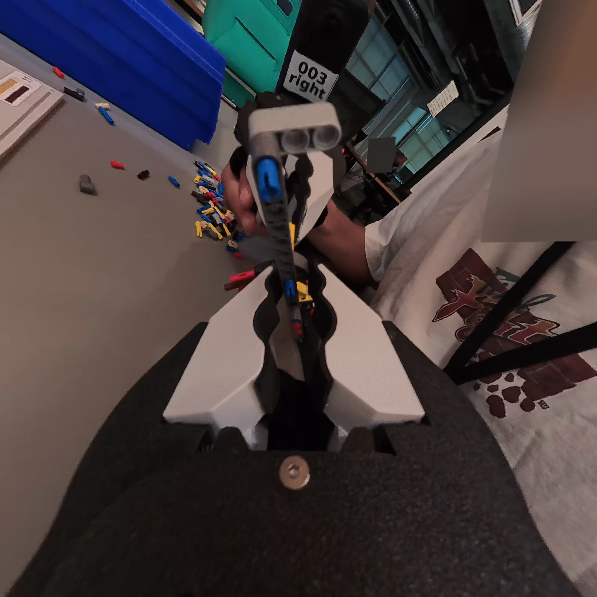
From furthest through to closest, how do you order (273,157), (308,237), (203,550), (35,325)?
1. (308,237)
2. (35,325)
3. (273,157)
4. (203,550)

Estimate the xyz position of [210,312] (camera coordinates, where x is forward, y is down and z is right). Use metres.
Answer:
(0.219, 0.012, -0.077)

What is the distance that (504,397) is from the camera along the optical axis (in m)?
0.200

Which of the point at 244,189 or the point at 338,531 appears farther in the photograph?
the point at 244,189

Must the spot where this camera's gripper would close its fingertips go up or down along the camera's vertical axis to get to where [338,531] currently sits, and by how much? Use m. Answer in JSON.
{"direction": "down", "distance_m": 0.054}

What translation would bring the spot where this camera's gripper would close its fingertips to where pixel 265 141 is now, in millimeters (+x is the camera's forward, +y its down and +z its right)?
(-92, -24, -8)

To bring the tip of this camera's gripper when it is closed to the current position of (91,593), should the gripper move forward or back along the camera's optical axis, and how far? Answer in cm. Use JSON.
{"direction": "back", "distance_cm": 11.6}

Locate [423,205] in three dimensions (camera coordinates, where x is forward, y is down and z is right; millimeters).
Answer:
(355, -131, 177)

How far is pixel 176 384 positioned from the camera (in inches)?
2.82

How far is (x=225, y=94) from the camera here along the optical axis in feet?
2.300

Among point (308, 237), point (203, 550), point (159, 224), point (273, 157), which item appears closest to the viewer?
point (203, 550)

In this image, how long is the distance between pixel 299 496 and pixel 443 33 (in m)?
6.275

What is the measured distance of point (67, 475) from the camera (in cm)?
11.3

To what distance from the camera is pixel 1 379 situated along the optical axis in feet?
0.384

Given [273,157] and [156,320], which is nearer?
[273,157]

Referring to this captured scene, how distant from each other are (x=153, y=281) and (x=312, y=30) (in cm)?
21.6

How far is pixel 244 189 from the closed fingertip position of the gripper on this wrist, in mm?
81

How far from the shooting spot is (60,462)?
0.114 metres

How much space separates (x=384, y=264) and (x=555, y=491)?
30.2cm

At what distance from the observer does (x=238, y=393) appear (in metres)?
0.068

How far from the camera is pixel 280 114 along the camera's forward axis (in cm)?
6.5

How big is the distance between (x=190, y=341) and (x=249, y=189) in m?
0.135

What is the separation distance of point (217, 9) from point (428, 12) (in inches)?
198.87

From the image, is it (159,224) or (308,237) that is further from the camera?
(308,237)

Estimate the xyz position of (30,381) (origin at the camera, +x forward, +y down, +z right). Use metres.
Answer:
(0.123, 0.041, -0.131)

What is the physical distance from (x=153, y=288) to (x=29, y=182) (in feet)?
0.370

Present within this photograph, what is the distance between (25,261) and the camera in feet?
0.498
